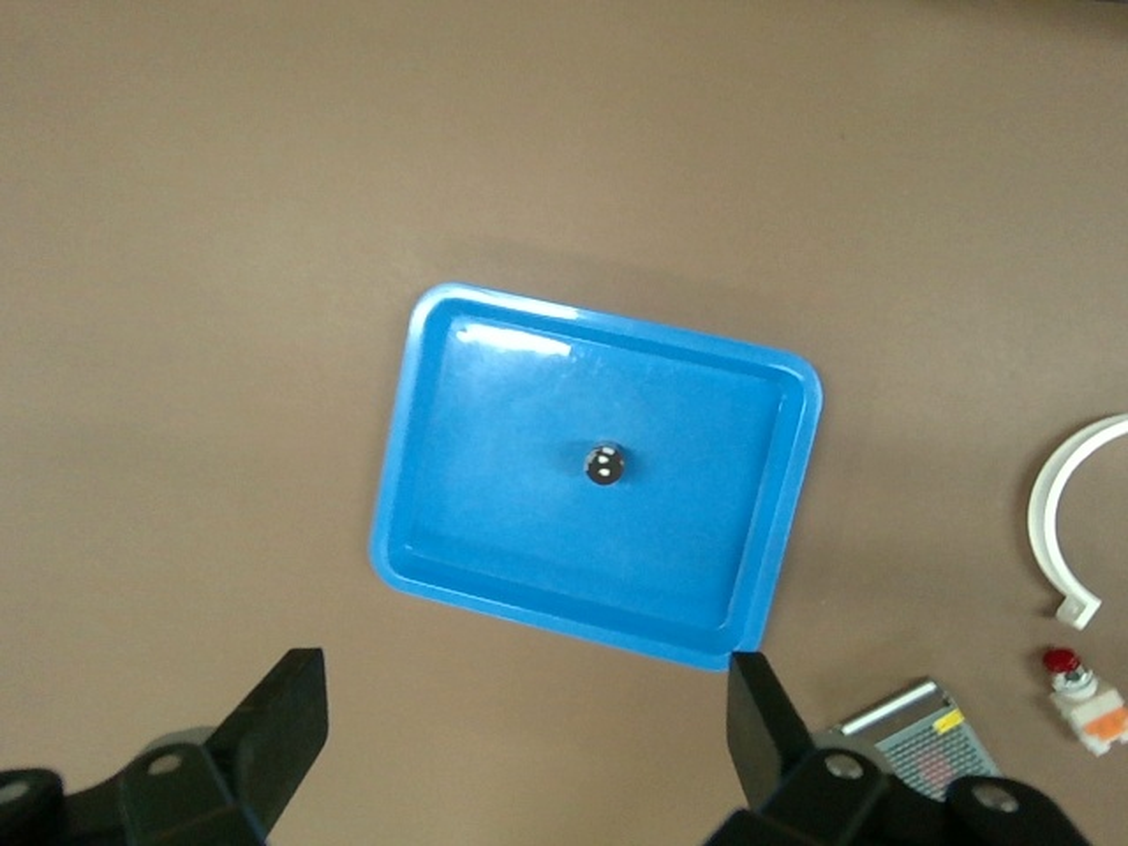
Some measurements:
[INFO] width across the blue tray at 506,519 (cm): 33.4
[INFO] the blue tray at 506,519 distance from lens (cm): 59.5
